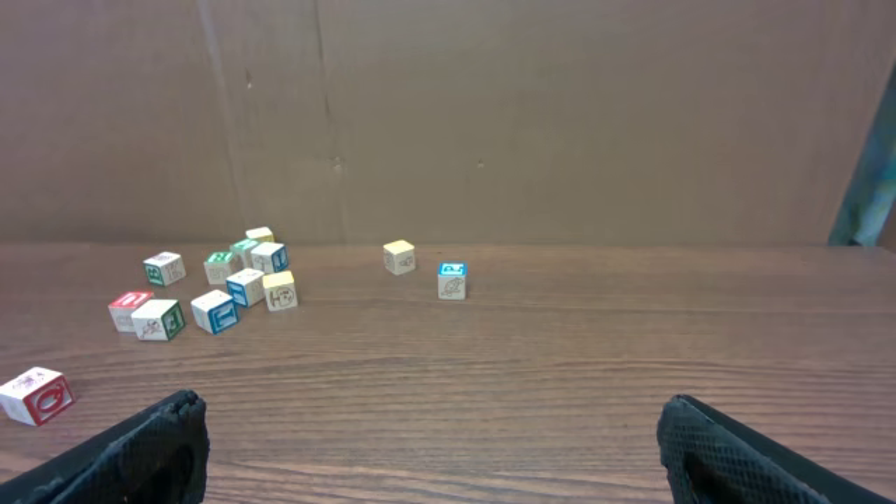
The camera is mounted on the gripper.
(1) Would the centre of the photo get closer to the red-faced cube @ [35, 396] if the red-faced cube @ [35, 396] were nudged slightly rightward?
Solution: yes
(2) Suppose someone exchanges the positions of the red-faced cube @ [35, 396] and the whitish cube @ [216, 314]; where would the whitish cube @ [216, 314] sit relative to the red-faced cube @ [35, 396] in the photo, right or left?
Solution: left
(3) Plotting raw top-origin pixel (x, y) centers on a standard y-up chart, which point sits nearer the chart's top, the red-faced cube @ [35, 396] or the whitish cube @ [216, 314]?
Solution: the red-faced cube
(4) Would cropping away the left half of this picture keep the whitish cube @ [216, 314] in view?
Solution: no
